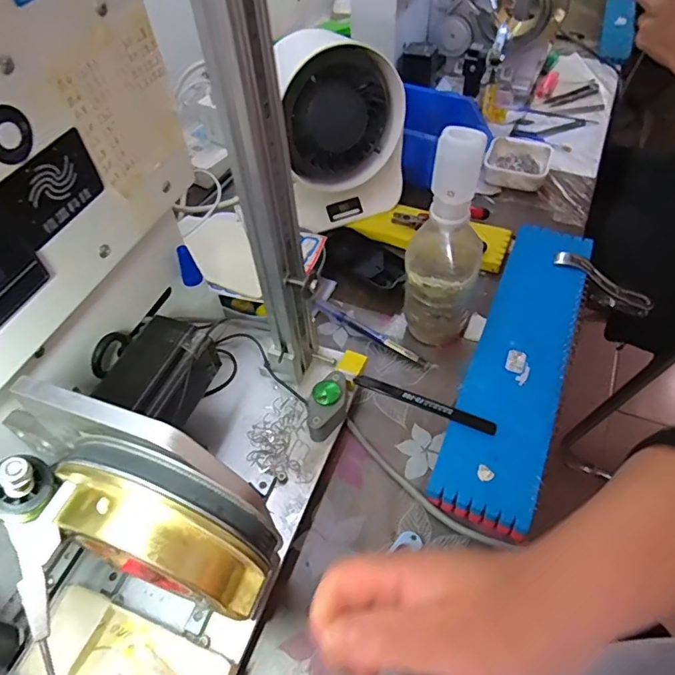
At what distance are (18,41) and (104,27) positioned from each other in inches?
2.19

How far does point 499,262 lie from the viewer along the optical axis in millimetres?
574

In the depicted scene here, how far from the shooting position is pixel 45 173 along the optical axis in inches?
10.35

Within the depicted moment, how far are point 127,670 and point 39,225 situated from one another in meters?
0.290

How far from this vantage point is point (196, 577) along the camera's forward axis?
23.3cm

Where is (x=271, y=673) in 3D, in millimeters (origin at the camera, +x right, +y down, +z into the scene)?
(-46, 235, 355)

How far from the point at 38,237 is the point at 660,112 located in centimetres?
190.8

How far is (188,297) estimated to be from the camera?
0.471 meters

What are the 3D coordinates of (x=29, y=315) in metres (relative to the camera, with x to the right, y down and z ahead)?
(-0.170, -0.012, 0.280)

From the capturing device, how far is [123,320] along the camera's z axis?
410 mm

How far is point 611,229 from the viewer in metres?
0.820

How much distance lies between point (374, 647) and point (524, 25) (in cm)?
78.0

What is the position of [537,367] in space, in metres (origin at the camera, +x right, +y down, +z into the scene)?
(0.186, 0.027, 0.471)

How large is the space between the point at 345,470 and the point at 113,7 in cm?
36.4

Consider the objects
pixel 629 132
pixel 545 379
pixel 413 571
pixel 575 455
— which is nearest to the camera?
pixel 413 571

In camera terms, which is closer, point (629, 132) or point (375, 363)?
point (375, 363)

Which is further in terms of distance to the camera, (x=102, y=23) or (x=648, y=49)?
(x=648, y=49)

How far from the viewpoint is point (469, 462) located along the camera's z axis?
1.365 ft

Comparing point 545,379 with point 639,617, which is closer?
point 639,617

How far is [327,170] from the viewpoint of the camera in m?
0.585

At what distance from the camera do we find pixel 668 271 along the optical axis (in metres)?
0.750

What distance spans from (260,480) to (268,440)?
39 millimetres

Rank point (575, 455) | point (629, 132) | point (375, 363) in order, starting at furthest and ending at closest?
1. point (629, 132)
2. point (575, 455)
3. point (375, 363)
